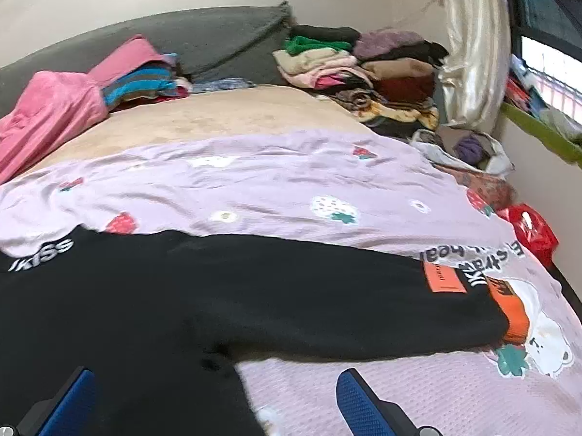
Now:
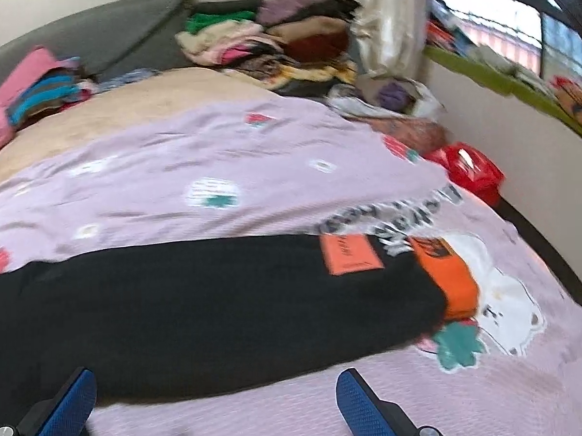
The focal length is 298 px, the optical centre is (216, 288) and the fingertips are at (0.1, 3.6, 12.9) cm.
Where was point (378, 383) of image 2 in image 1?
[463, 370]
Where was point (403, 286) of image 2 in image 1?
[478, 309]
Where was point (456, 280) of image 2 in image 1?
[515, 313]
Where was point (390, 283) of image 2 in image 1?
[470, 305]
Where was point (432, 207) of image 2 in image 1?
[501, 256]
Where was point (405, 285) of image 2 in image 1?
[480, 308]
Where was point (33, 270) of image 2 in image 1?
[174, 237]
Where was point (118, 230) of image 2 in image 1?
[256, 221]
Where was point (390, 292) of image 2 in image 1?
[469, 311]
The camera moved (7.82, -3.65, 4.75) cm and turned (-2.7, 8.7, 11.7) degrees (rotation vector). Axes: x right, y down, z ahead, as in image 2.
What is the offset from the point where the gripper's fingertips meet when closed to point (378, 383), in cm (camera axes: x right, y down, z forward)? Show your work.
Match in image 1: (463, 370)
Lens distortion: large, but it has little effect on this depth
Corrected for the turn = (463, 370) rotated by (2.7, -8.7, -11.7) degrees = (402, 306)
Parallax in y = 306 − 383 = -77 px
Pixels from centre = 306 − 288 = 18 px
Depth = (focal length × move down − pixels from centre × move ahead) / parallax = (298 × (-3.65) − 18 × 4.75) / (-77) = (-1087.7 − 85.5) / (-77) = -1173.2 / (-77) = 15.2 cm
Right of the camera ≈ 9.7 cm
Down from the camera ≈ 5.7 cm
Offset = (right, down, depth) − fingertips = (9.7, 5.7, 15.2) − (0.1, 3.6, 12.9) = (9.6, 2.1, 2.3) cm
Between the fingers? no
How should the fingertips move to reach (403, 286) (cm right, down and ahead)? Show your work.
Match in image 1: (478, 309)
Lens distortion: too large to triangulate
Depth by eye ≈ 18.2 cm
Right of the camera ≈ 13.3 cm
Down from the camera ≈ -0.2 cm
Offset = (right, down, depth) − fingertips = (13.3, -0.2, 18.2) − (0.1, 3.6, 12.9) = (13.2, -3.8, 5.3) cm
Between the fingers? no
